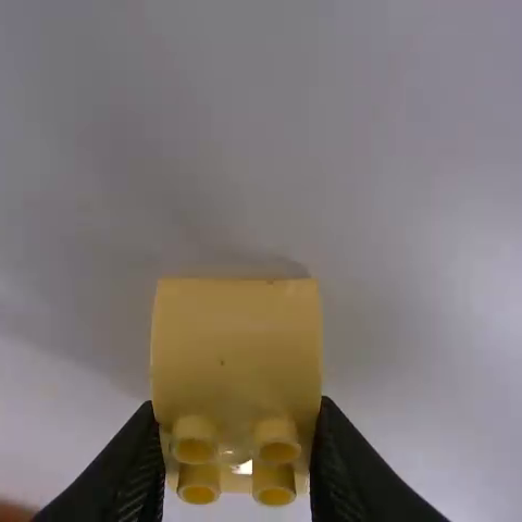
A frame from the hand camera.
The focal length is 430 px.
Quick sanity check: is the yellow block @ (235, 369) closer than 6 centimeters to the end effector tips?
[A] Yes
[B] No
A
